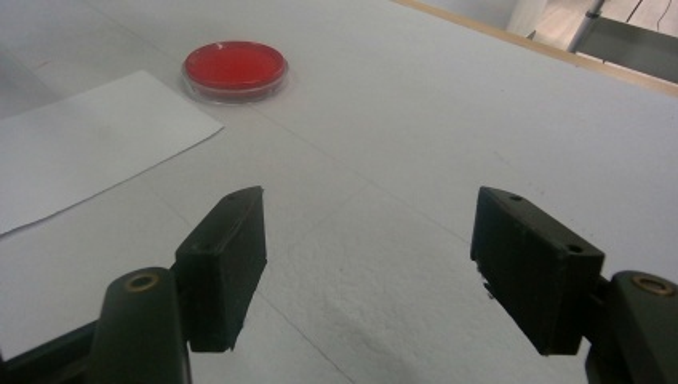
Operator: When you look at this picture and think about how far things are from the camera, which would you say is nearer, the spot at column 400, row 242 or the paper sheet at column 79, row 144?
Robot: Closer: the spot at column 400, row 242
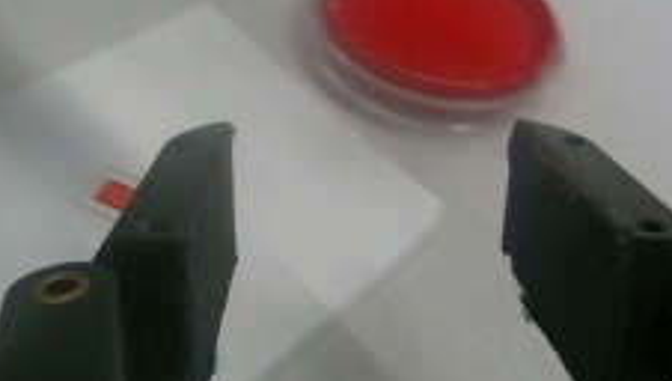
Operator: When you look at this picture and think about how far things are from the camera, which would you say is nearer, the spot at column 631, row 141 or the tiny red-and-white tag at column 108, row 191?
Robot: Closer: the tiny red-and-white tag at column 108, row 191
